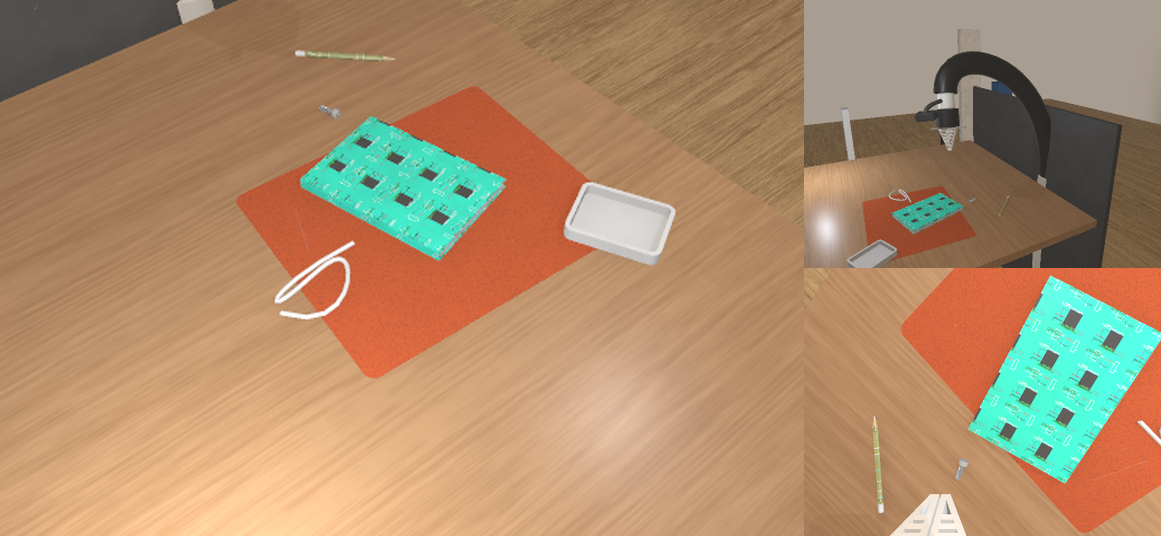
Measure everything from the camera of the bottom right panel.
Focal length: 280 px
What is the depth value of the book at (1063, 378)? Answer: About 32.3 centimeters.
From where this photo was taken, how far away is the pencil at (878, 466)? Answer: The camera is 38.8 centimeters from the pencil at (878, 466).
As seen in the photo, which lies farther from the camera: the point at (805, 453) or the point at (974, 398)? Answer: the point at (805, 453)
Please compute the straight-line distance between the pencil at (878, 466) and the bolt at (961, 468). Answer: 12.0 centimeters
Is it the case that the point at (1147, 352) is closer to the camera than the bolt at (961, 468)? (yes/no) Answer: Yes
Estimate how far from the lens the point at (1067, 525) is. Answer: Close to 36.7 centimeters.
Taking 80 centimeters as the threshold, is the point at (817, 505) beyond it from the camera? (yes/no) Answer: No
